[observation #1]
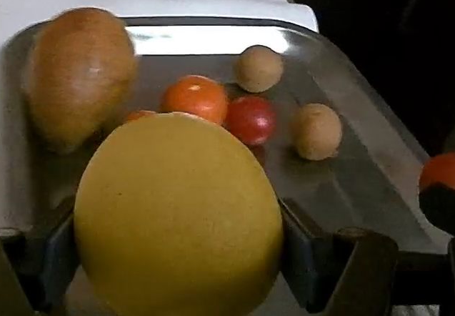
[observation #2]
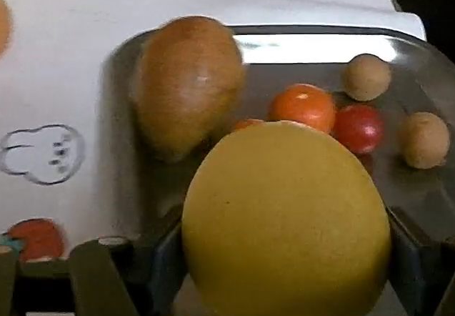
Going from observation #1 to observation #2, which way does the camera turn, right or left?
left
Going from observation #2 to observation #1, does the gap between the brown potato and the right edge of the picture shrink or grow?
grow
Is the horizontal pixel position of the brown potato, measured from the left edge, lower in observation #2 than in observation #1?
no
